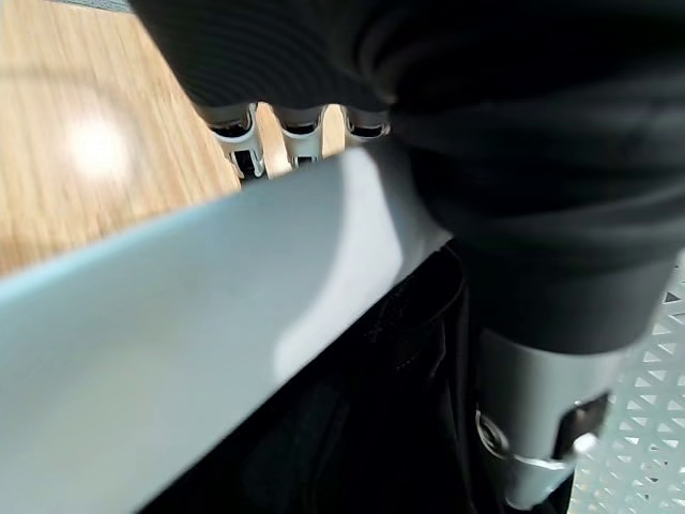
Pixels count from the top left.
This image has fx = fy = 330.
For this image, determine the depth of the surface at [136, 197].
16.5 cm or so.

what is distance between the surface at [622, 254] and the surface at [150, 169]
Roughly 19.5 cm.

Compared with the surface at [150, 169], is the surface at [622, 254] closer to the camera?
Yes

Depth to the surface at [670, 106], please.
It's about 4.2 cm away.

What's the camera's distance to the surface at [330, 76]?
It's roughly 6.9 cm from the lens.

